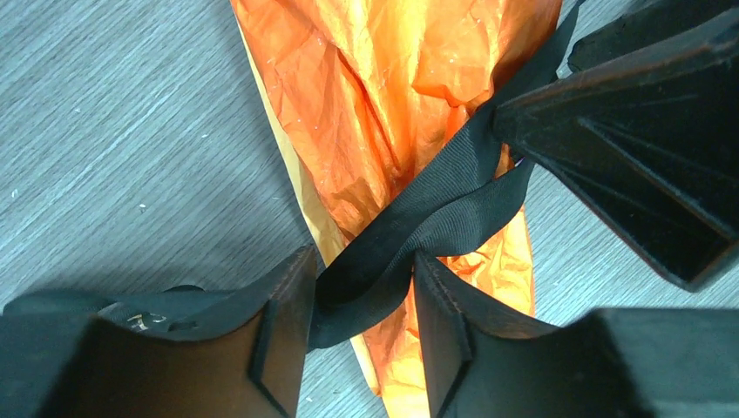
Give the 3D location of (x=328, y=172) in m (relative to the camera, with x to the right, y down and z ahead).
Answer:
(-0.015, -0.014, 0.141)

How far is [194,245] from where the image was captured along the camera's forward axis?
184 millimetres

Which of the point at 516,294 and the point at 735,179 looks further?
the point at 516,294

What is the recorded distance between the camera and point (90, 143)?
0.171m

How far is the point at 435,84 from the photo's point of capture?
0.435 feet

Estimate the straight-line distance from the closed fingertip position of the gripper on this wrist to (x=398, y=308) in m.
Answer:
0.026

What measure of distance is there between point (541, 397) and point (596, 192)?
3.60 inches

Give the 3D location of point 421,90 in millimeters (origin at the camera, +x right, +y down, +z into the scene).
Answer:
(19, -43, 136)

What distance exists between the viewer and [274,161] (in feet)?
0.603

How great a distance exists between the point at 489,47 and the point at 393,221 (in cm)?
6.6

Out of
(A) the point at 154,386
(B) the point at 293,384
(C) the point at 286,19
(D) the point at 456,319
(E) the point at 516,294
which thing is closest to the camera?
(A) the point at 154,386

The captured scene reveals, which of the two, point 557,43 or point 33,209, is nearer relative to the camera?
point 557,43

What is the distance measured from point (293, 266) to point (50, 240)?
0.136m

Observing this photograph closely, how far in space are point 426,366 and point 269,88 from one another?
0.377ft

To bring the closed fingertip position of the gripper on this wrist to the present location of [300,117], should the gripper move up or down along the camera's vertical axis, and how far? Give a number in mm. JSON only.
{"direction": "up", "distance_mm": 53}

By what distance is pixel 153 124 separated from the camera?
0.173 meters

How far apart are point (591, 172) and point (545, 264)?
10.9 centimetres

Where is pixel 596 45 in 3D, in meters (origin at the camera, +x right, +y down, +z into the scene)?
(0.088, -0.063, 0.144)

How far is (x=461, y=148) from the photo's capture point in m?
0.134

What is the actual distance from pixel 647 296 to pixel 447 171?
0.591 feet

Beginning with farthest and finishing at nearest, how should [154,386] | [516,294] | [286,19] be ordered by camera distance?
[516,294] → [286,19] → [154,386]

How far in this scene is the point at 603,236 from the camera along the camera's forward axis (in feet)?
0.709

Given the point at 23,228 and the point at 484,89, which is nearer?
the point at 484,89

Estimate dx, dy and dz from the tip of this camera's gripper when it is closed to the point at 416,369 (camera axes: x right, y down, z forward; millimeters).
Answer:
(23, 51, 12)

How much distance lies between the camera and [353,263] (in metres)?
0.139

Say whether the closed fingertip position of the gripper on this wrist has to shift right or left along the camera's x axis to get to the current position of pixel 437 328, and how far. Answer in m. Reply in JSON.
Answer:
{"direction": "right", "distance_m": 0.021}

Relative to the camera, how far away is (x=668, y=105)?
0.089 metres
